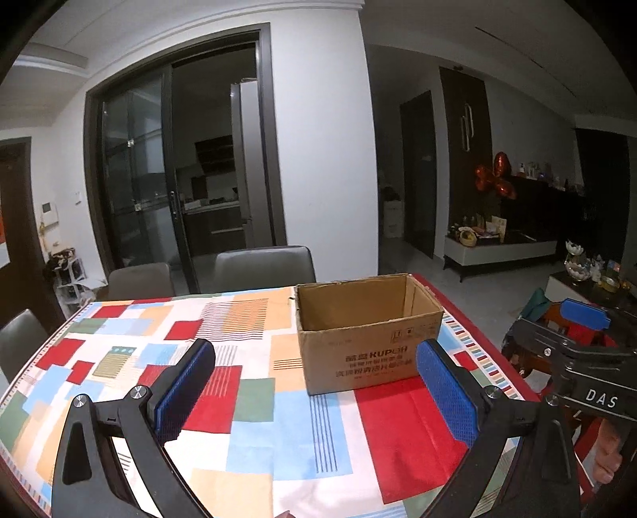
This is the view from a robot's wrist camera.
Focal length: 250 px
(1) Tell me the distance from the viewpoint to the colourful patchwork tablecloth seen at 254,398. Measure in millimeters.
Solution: 391 mm.
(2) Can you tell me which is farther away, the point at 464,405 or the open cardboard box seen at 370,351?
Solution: The open cardboard box seen at 370,351.
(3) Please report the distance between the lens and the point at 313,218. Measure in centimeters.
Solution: 148.8 cm.
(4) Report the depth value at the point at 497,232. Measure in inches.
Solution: 83.2 in.
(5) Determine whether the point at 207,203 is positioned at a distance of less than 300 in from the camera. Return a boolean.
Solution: True
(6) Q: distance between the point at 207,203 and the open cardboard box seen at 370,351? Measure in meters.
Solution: 3.578 m.
